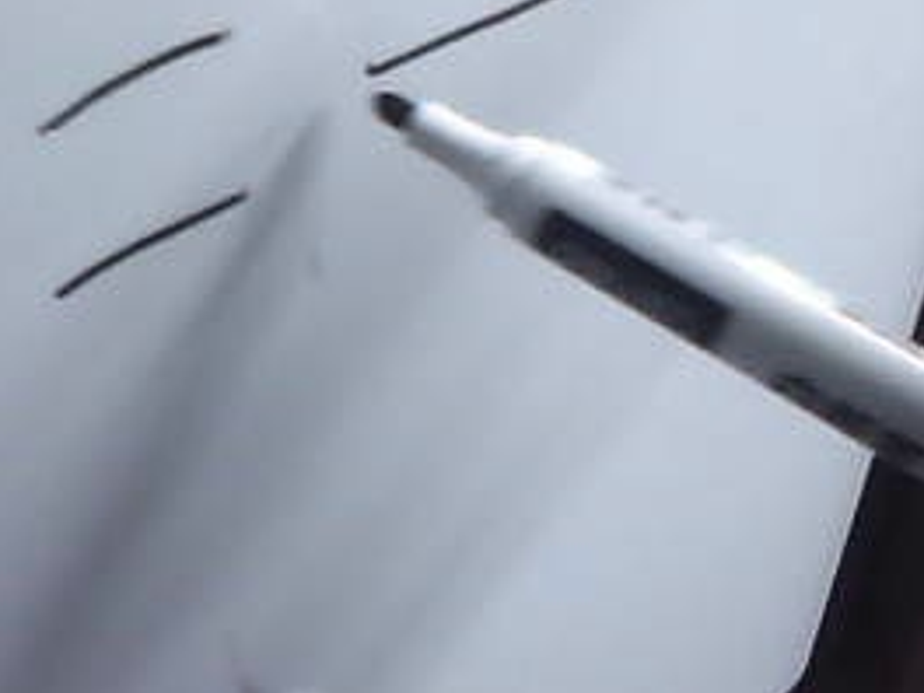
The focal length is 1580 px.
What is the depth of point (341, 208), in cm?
24.7
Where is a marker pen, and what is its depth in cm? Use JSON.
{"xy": [736, 302], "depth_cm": 20.7}
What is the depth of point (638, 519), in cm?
37.9
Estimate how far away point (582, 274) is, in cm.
21.3
